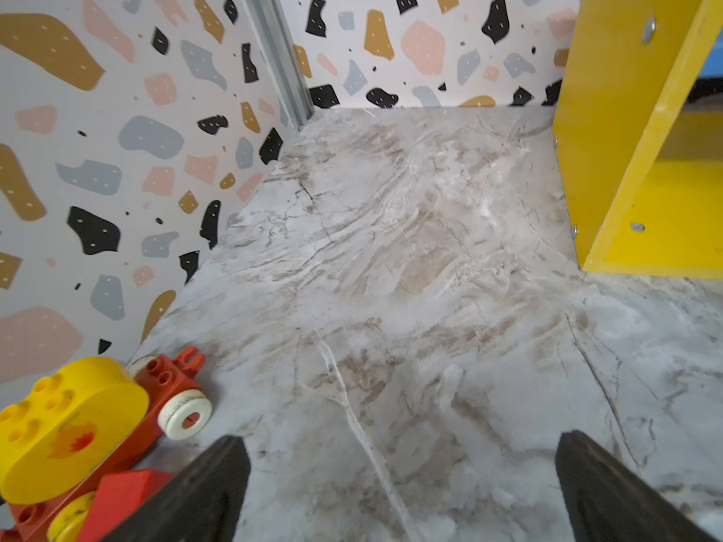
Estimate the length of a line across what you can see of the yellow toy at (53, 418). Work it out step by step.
Real size ≈ 5.1 cm
Edges: (30, 391), (94, 468)
Size in pixels = √((94 − 30)² + (468 − 391)²) = 100 px
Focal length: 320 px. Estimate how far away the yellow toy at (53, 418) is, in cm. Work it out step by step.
Depth = focal length × real size ÷ size in pixels = 320 × 5.1 ÷ 100 = 16.3 cm
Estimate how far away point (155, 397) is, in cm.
20.2
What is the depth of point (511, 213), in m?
0.297
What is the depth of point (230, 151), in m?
0.403
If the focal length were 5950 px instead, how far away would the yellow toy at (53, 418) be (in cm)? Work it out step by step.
Depth = focal length × real size ÷ size in pixels = 5950 × 5.1 ÷ 100 = 303.4 cm
